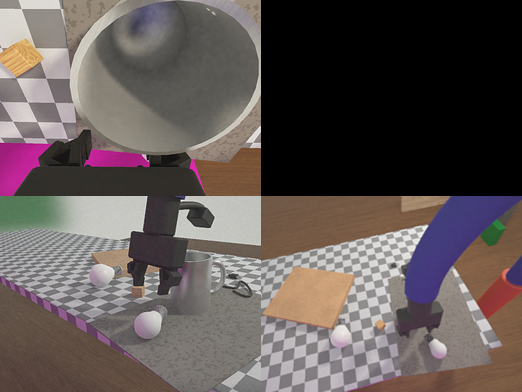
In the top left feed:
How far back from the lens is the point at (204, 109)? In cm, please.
~9.1 cm
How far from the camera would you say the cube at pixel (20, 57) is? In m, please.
~0.140 m
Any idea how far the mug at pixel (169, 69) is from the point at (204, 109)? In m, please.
~0.070 m
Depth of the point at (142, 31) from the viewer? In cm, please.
~14.0 cm
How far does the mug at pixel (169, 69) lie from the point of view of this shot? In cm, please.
~15.1 cm
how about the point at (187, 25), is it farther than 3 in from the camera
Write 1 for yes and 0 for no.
1
